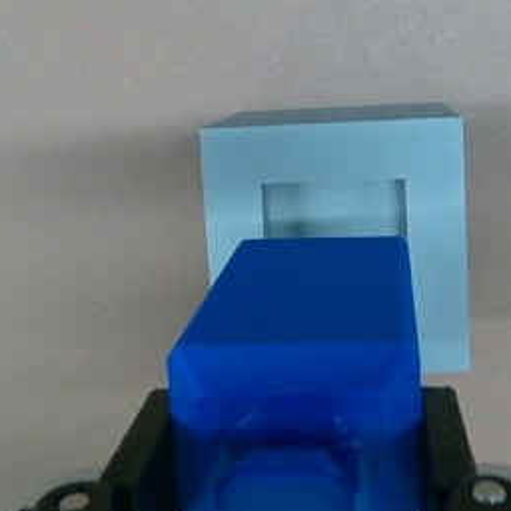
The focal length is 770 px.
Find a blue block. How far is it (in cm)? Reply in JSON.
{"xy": [296, 382], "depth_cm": 14.0}
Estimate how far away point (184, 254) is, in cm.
34.9
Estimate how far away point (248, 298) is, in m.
0.167
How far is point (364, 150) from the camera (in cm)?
26.6
